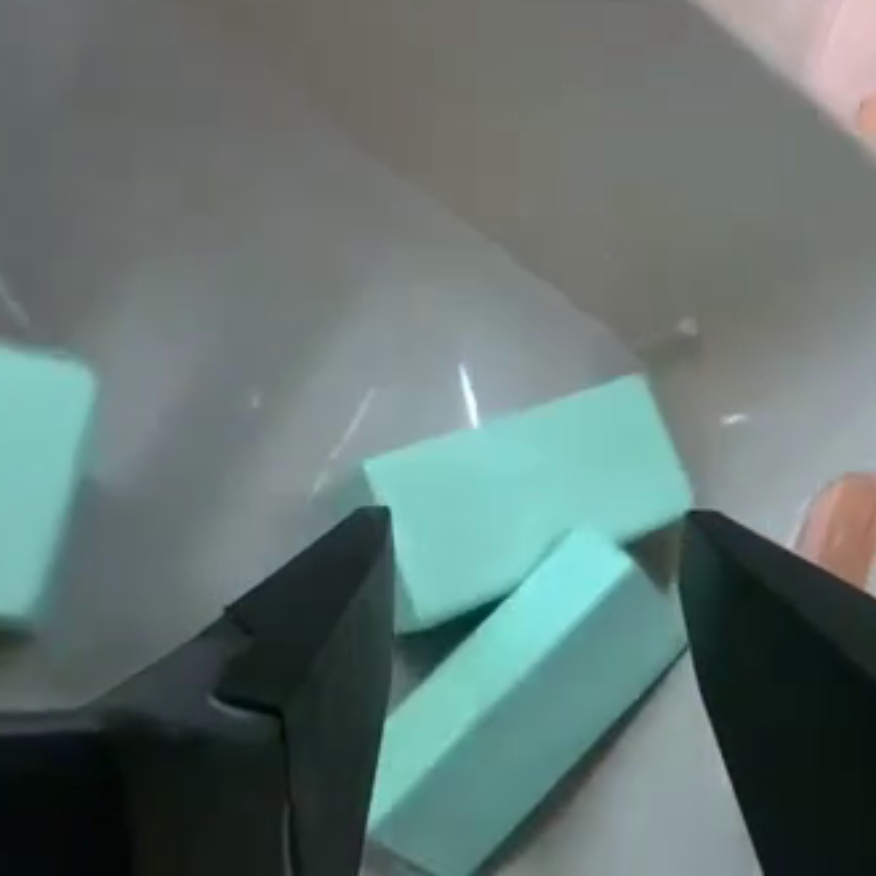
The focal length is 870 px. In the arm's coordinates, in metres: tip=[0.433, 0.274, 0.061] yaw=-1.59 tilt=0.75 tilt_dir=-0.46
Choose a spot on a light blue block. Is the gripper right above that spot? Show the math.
Light blue block: at (573, 645)
Going straight down, the gripper lands at: (449, 588)
Gap right in the image ≈ 0.019 m
Gap up in the image ≈ -0.010 m
Image right, in the arm's axes = (cos(yaw), sin(yaw)) = (cos(-1.59), sin(-1.59)) = (-0.019, -1.000)
Image up, in the arm's axes = (-sin(yaw), cos(yaw)) = (1.000, -0.019)
Move = gap right · image right + gap up · image up = 0.019 · (-0.019, -1.000) + (-0.010) · (1.000, -0.019) = (-0.010, -0.019) m
New position = tip + move = (0.433, 0.274) + (-0.010, -0.019) = (0.423, 0.255) m
Distance to move = √((-0.010)² + (-0.019)²) = 0.021 m
Lined up (within 0.02 m)? 0.021 ≥ 0.02, so no
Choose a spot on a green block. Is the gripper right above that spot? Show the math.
Green block: at (491, 488)
Going straight down, the gripper lands at: (449, 588)
Gap right in the image ≈ 0.007 m
Gap up in the image ≈ 0.018 m
Image right, in the arm's axes = (cos(yaw), sin(yaw)) = (cos(-1.59), sin(-1.59)) = (-0.019, -1.000)
Image up, in the arm's axes = (-sin(yaw), cos(yaw)) = (1.000, -0.019)
Move = gap right · image right + gap up · image up = 0.007 · (-0.019, -1.000) + 0.018 · (1.000, -0.019) = (0.018, -0.007) m
New position = tip + move = (0.433, 0.274) + (0.018, -0.007) = (0.451, 0.267) m
Distance to move = √(0.018² + (-0.007)²) = 0.019 m
Lined up (within 0.02 m)? 0.019 < 0.02, so yes
